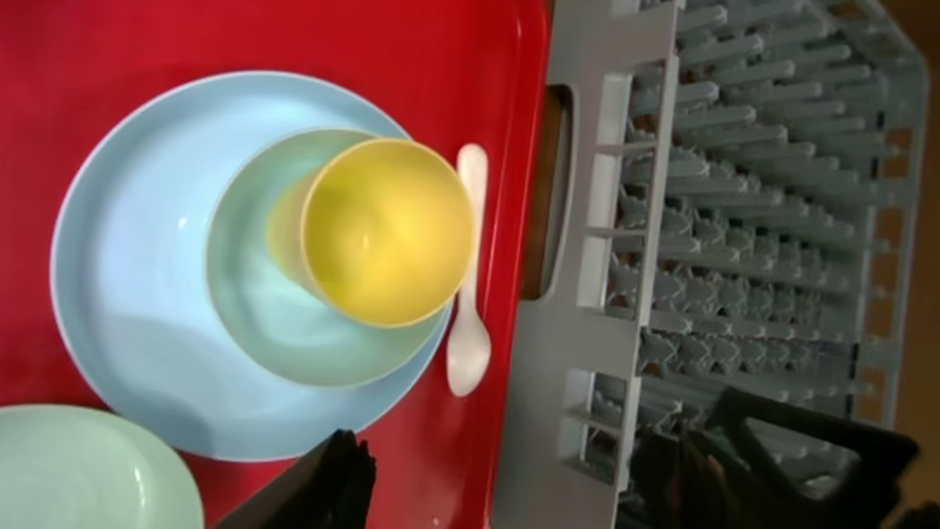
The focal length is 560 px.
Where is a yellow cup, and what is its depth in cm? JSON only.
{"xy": [370, 222], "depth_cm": 29.4}
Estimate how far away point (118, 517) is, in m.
0.242
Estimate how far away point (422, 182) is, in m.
0.249
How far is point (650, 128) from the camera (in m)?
0.359
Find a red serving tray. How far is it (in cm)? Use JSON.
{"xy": [104, 25], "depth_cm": 23.2}
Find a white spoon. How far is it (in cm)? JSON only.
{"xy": [470, 339], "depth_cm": 35.3}
